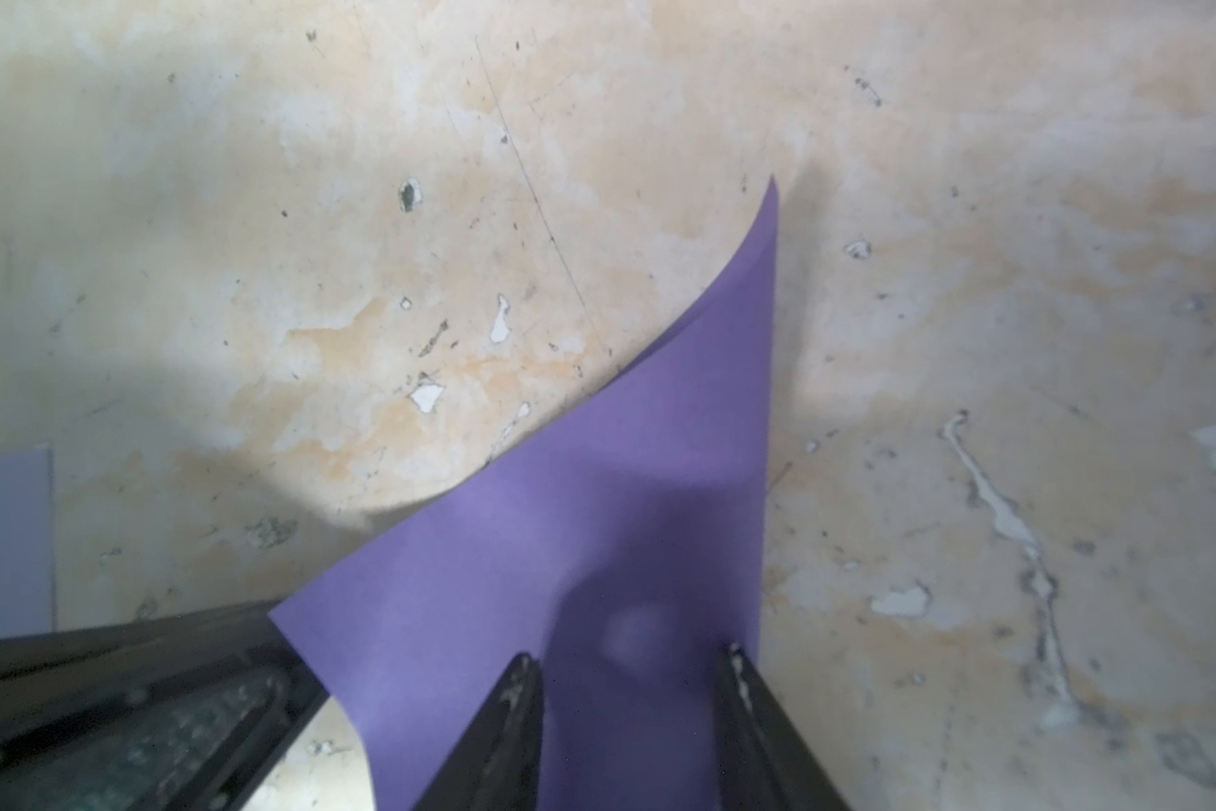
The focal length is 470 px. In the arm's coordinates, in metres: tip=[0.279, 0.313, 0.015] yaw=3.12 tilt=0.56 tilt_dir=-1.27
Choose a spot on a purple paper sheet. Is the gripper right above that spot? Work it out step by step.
Purple paper sheet: pixel (586, 556)
Going straight down, the gripper lands at: (618, 673)
Error right in the image ~ -0.006 m
Error up in the image ~ 0.022 m
Image right, in the arm's axes = (cos(yaw), sin(yaw)) = (cos(3.12), sin(3.12)) = (-1.000, 0.022)
Image up, in the arm's axes = (-sin(yaw), cos(yaw)) = (-0.022, -1.000)
Move = error right * image right + error up * image up = -0.006 * (-1.000, 0.022) + 0.022 * (-0.022, -1.000) = (0.006, -0.022) m
New position = tip + move = (0.279, 0.313) + (0.006, -0.022) = (0.285, 0.291) m
Length of the move = sqrt(0.006**2 + (-0.022)**2) = 0.023 m
Lined up (within 0.02 m)? 0.023 >= 0.02, so no
